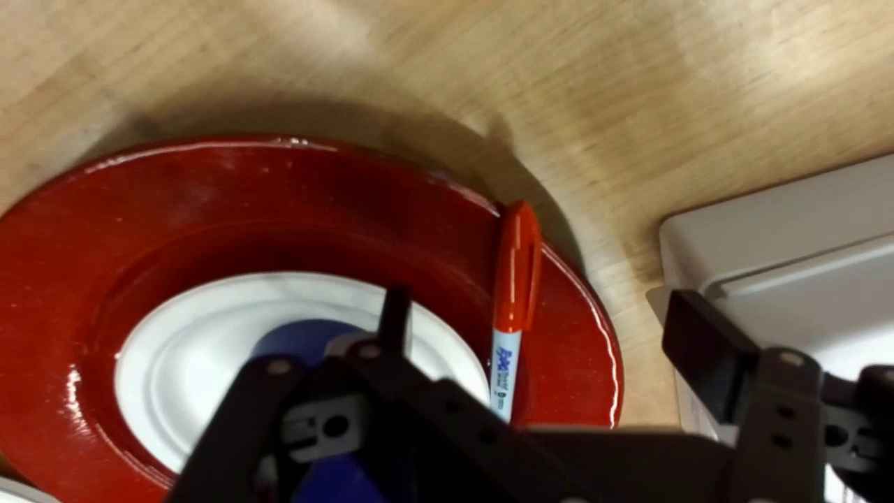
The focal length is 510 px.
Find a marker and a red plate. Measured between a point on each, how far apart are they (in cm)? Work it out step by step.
Marker: pixel (511, 308), depth ≈ 17.2 cm
Red plate: pixel (209, 188), depth ≈ 15.2 cm
Gap across the image ≈ 10.0 cm
Depth gap = 17.2 - 15.2 = 2.0 cm
Total distance = sqrt(gap across the image^2 + depth gap^2) = sqrt(10.0^2 + 2.0^2) = 10.2 cm
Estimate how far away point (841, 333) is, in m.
0.130
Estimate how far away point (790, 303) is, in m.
0.139
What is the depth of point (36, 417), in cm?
20.3
